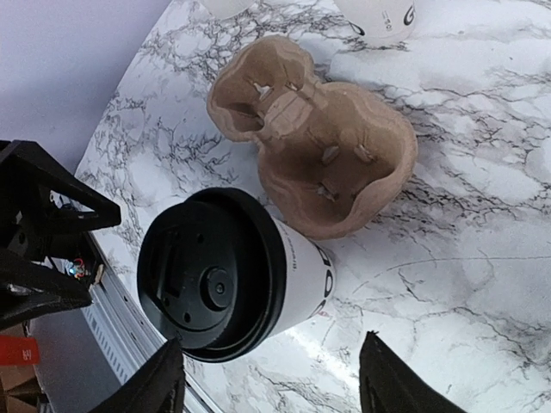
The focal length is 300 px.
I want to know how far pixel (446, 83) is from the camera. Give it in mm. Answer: 201 millimetres
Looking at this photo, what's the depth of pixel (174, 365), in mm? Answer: 82 millimetres
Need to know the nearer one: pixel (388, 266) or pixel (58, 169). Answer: pixel (58, 169)
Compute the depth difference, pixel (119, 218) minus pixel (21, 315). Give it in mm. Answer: 50 millimetres
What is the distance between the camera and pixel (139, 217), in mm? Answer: 374 millimetres
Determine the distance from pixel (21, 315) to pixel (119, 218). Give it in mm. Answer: 82 millimetres
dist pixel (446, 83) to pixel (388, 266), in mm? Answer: 156 millimetres
